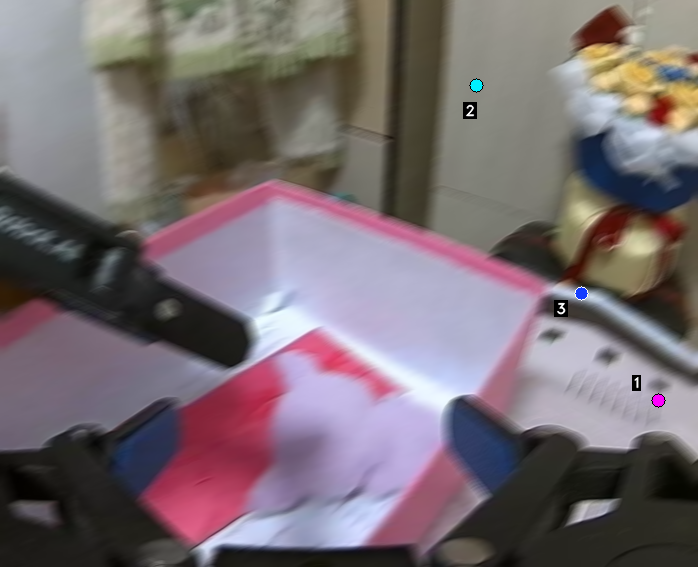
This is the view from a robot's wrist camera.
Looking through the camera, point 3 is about 0.455 m away.
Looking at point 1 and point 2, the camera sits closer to point 1.
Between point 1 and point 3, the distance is 0.140 m.
